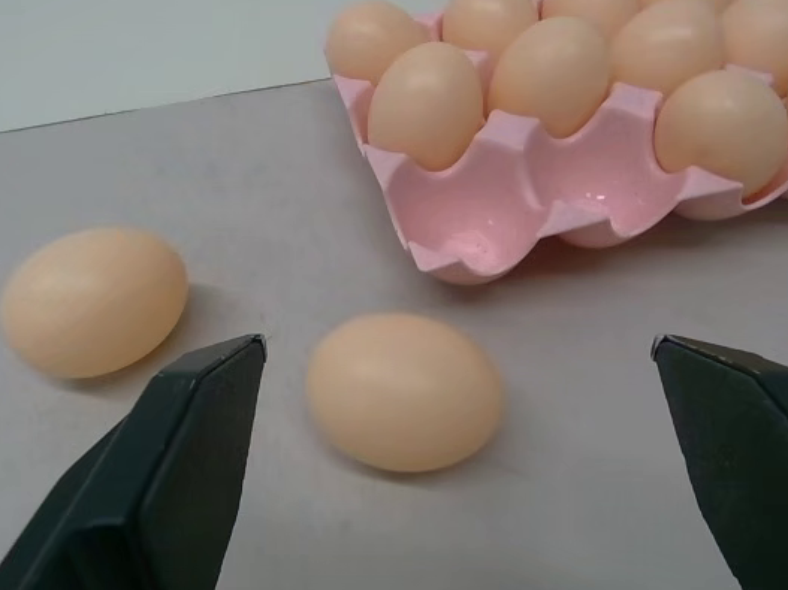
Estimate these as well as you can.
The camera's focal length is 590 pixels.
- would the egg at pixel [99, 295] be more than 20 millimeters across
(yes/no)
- yes
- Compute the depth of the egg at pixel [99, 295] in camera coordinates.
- About 14.8 centimeters from the camera.
